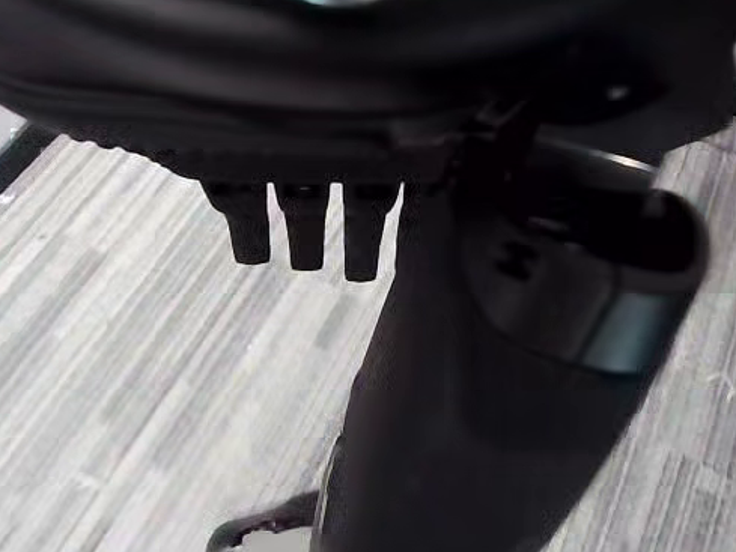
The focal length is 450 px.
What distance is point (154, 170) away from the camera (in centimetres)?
78.8

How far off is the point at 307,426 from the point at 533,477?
564mm

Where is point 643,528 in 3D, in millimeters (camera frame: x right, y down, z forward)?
(320, 294, 533)

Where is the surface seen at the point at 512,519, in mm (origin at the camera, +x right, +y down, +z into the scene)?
(29, 49, 90)

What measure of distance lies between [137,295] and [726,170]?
3.049 feet

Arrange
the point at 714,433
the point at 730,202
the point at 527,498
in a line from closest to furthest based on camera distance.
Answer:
the point at 527,498 → the point at 714,433 → the point at 730,202

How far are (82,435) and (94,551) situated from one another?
15.2 cm

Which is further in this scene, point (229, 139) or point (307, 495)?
point (307, 495)

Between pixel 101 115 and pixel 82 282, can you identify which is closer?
pixel 101 115

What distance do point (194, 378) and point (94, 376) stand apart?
158 mm

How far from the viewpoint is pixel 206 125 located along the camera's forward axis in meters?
0.061

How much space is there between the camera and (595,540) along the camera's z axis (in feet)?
1.743

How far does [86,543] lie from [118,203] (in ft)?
1.700

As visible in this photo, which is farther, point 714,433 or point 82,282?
point 82,282

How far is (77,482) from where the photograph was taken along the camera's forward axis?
60.4 centimetres

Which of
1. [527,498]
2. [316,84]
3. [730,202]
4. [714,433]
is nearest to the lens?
[316,84]

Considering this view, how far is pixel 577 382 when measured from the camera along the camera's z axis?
6.6 cm

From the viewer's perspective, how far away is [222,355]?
25.75 inches

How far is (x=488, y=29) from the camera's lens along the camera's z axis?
0.048 m

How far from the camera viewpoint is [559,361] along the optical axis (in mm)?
65

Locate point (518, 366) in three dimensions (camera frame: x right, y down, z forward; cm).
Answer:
(2.2, 1.3, 6.7)

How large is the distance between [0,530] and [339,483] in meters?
0.740

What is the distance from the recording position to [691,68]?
5.3 cm
